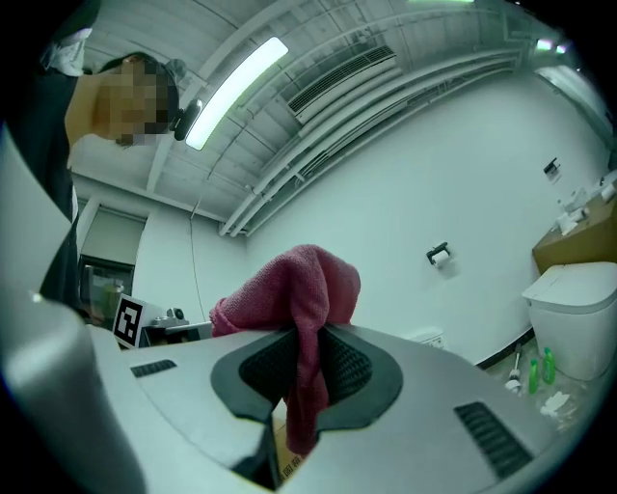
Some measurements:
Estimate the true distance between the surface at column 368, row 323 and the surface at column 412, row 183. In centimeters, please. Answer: 133.7 centimeters
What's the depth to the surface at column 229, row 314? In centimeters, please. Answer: 9.2 centimeters
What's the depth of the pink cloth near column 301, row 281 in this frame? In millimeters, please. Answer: 97 millimeters
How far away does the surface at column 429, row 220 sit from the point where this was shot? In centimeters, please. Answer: 101.2 centimeters
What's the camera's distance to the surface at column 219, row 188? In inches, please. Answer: 72.2 inches
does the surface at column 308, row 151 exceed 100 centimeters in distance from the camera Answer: Yes
